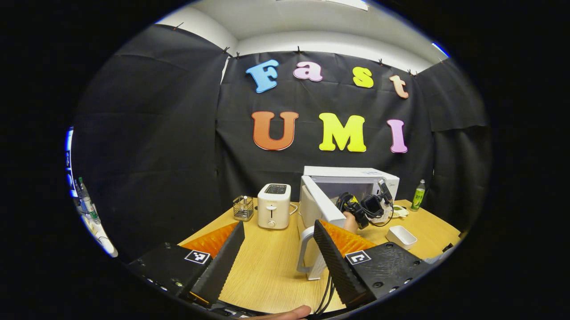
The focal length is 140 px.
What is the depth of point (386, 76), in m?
0.74
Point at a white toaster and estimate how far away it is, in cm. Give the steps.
Position in the image: (274, 196)
Edges: (257, 206), (289, 206)
Span in the image = 289 - 257 = 32 px
Real span ~ 11.7 cm
Depth = focal length * real span / span in the image = 140 * 11.7 / 32 = 51.2 cm
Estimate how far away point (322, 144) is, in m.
0.88
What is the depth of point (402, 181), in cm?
77.1
